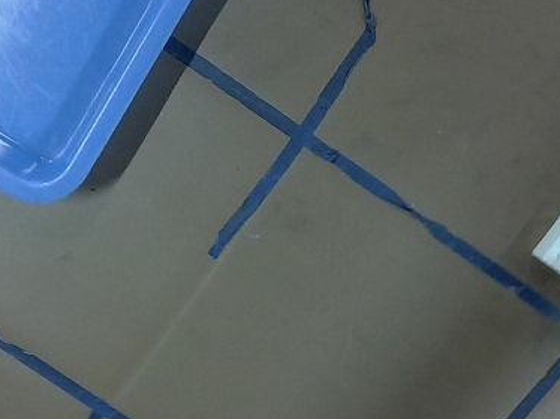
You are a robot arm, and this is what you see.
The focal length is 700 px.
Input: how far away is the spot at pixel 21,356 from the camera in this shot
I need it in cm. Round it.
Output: 49
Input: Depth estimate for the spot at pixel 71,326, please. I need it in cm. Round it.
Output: 48
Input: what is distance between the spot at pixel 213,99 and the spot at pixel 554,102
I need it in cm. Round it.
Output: 22
